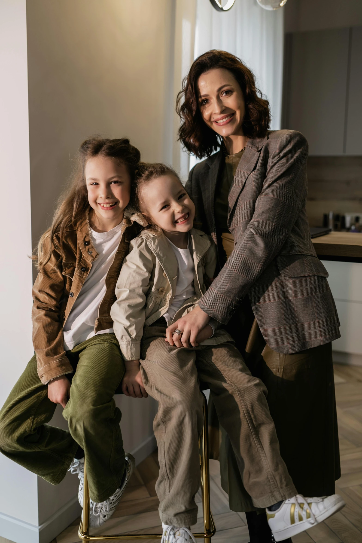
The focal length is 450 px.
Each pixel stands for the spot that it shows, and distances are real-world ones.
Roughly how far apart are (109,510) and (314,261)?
0.99 meters

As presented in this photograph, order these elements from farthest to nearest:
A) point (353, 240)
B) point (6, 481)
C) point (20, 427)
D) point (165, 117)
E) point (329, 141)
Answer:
point (329, 141), point (353, 240), point (165, 117), point (6, 481), point (20, 427)

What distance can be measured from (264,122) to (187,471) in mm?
1065

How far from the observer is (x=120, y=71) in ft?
6.05

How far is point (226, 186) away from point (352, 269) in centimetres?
206

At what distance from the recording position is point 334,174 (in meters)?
4.32

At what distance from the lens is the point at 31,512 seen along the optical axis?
1635mm

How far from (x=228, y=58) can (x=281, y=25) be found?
2739 mm

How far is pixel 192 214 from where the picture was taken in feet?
4.70

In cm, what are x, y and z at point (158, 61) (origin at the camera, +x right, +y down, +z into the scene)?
(-10, -97, 207)

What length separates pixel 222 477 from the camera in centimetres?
143

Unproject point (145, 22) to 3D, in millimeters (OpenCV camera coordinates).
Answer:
(-153, -1078, 1943)

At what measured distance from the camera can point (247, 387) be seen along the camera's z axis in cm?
121

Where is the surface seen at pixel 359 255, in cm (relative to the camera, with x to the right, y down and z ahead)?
(118, -11, 297)

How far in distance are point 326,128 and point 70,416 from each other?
365cm

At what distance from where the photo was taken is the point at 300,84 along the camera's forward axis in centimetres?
411

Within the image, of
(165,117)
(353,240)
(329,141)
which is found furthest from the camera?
(329,141)

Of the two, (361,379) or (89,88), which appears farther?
(361,379)

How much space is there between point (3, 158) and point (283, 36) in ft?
11.0

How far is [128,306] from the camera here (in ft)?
4.30

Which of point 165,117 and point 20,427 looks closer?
point 20,427

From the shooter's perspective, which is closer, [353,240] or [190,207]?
[190,207]

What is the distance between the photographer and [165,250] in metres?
1.39
